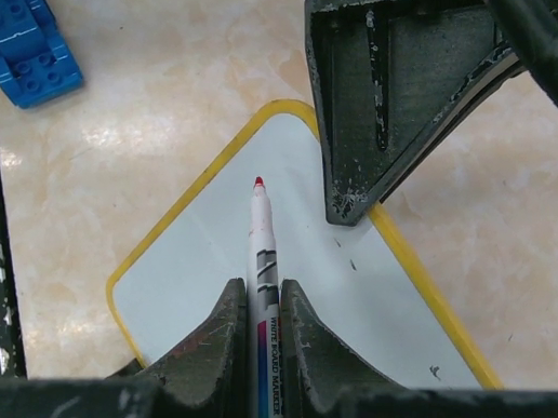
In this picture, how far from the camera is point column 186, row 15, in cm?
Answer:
40.1 cm
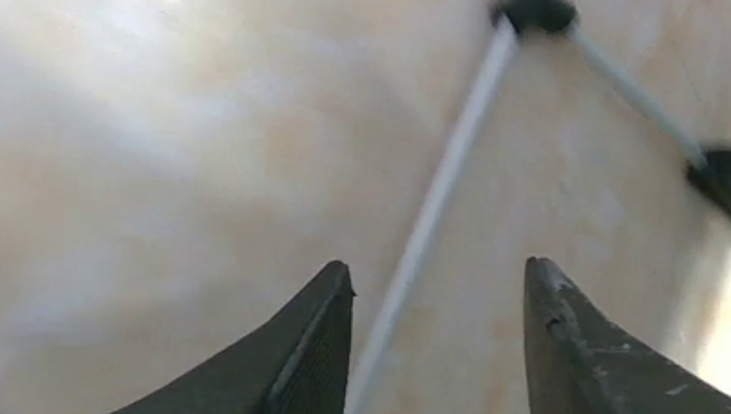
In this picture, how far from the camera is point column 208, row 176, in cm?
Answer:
15.7 cm
